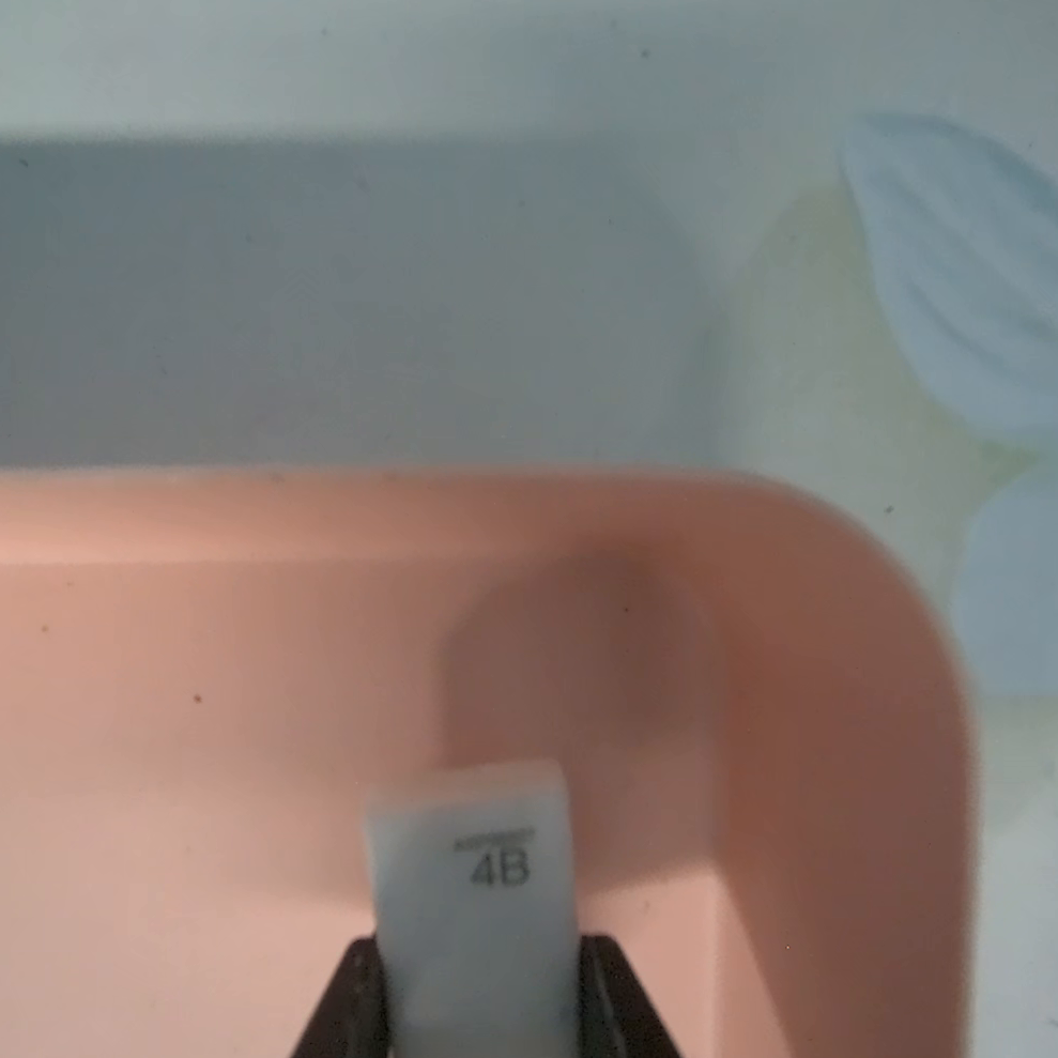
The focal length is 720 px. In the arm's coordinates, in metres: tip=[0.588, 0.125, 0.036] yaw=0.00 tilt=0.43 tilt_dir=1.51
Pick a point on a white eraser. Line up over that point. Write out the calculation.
White eraser: pixel (473, 887)
Where the gripper would land: (466, 965)
Offset right in the picture: about 0.001 m
Offset up in the picture: about 0.014 m
Picture right, in the arm's axes = (cos(yaw), sin(yaw)) = (cos(0.00), sin(0.00)) = (1.000, 0.000)
Picture up, in the arm's axes = (-sin(yaw), cos(yaw)) = (0.000, 1.000)
Move = offset right * picture right + offset up * picture up = 0.001 * (1.000, 0.000) + 0.014 * (0.000, 1.000) = (0.001, 0.014) m
New position = tip + move = (0.588, 0.125) + (0.001, 0.014) = (0.589, 0.139) m
Distance to move = sqrt(0.001^2 + 0.014^2) = 0.014 m
Lined up before moving (within 0.02 m)? 0.014 < 0.02, so yes
